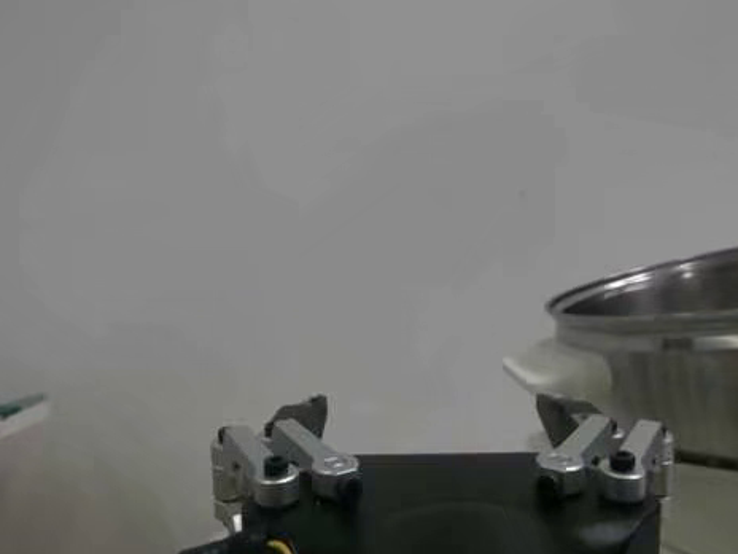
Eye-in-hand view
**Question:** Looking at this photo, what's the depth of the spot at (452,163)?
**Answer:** 64.4 cm

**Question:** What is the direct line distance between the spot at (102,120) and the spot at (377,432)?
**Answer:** 51.1 cm

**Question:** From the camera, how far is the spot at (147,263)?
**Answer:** 66.2 cm

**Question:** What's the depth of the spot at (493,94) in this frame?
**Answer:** 63.9 cm

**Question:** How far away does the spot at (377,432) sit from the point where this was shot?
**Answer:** 65.7 cm

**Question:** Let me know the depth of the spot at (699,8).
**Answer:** 61.9 cm

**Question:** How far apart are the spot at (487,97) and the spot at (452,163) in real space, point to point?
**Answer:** 9.0 cm

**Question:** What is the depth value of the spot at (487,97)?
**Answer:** 63.9 cm

